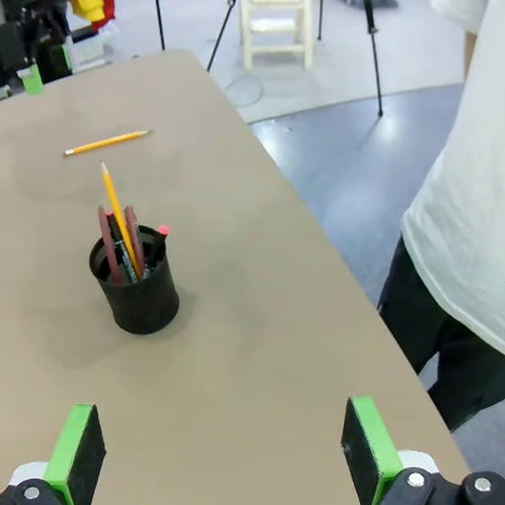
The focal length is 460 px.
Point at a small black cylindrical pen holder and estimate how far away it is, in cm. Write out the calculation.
Pixel: (144, 305)
Edges: (103, 292), (169, 271)
Size in the image = sqrt((169 - 103)^2 + (292 - 271)^2) = 69 px
True size: about 7.3 cm
Distance = focal length * true size / size in the image = 460 * 7.3 / 69 = 48.7 cm
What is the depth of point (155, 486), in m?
0.422
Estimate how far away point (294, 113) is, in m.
2.368
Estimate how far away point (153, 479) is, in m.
0.427
